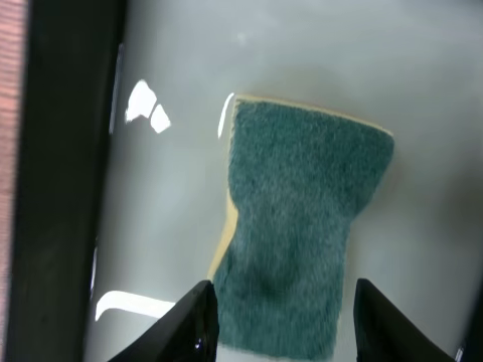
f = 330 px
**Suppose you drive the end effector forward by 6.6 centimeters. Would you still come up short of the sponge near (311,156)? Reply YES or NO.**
NO

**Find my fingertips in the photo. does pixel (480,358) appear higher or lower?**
lower

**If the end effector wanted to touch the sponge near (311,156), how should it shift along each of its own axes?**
0.9 centimeters right / 3.3 centimeters up / 2.9 centimeters forward

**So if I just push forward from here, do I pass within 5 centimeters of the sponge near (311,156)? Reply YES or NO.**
YES

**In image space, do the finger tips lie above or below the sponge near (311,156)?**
below

